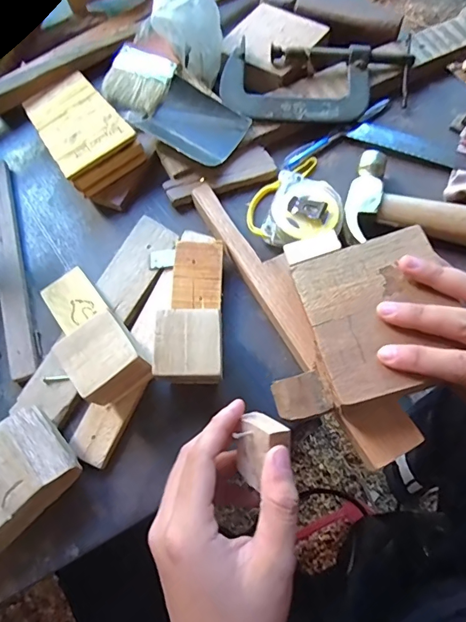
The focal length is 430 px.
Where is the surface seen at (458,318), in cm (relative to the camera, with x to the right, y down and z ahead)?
(14.1, 0.4, 26.6)

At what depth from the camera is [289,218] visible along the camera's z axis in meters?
0.374

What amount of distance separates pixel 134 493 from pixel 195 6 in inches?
17.29

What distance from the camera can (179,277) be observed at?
36.1 cm

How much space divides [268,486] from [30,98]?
45.3cm

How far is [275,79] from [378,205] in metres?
0.185

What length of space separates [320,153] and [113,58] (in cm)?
24.3

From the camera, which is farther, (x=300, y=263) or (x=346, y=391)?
(x=300, y=263)

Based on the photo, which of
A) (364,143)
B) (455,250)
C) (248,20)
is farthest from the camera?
(248,20)

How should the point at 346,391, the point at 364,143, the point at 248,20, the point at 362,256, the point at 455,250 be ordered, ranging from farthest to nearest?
1. the point at 248,20
2. the point at 364,143
3. the point at 455,250
4. the point at 362,256
5. the point at 346,391

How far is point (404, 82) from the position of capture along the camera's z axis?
1.446ft

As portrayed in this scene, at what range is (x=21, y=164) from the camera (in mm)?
464

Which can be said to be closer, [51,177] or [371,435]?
[371,435]

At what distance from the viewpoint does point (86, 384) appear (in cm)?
29.3

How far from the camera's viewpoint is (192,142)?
424 mm

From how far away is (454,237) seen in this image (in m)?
0.364

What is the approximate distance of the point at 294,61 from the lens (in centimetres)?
43.7

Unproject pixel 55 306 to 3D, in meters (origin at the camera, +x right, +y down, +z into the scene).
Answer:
(-0.151, -0.003, 0.361)

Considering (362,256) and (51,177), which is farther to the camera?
(51,177)

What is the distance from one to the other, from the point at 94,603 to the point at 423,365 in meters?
0.436

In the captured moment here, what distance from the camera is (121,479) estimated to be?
1.068 ft

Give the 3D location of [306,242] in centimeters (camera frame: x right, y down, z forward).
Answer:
(5.7, -5.2, 32.6)

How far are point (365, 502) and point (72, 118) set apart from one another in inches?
36.44
